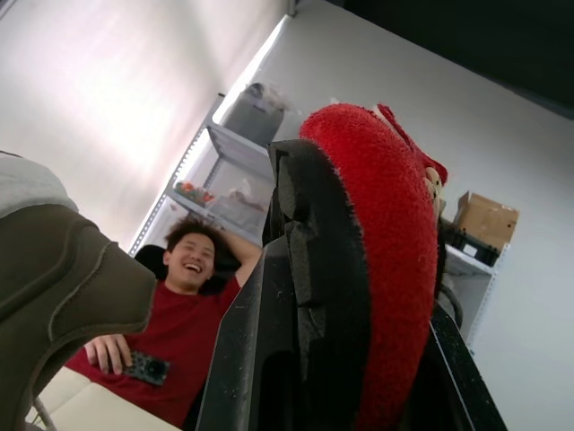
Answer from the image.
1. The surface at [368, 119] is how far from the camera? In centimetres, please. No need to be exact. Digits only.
7
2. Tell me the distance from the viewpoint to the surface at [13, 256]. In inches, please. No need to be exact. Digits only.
6
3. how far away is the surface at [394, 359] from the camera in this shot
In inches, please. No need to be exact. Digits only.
2
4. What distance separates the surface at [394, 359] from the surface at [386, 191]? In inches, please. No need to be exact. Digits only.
1
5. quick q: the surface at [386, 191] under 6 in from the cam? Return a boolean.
True
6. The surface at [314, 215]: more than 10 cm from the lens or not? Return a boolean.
False
